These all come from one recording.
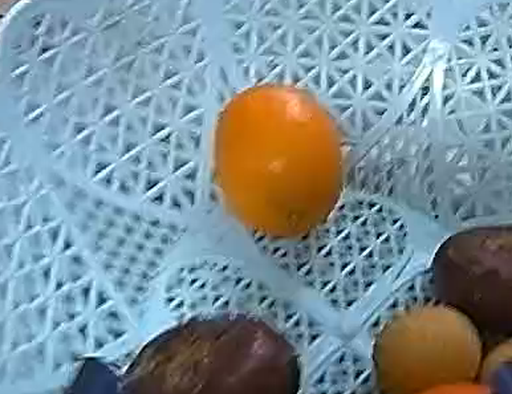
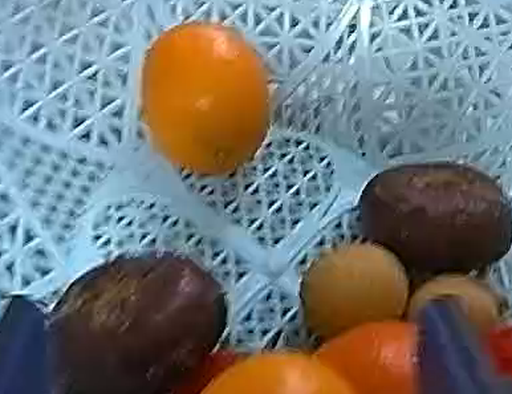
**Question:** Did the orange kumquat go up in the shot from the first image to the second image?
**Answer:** yes

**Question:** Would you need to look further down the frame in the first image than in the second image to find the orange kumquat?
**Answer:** yes

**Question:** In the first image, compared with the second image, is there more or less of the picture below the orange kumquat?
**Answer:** less

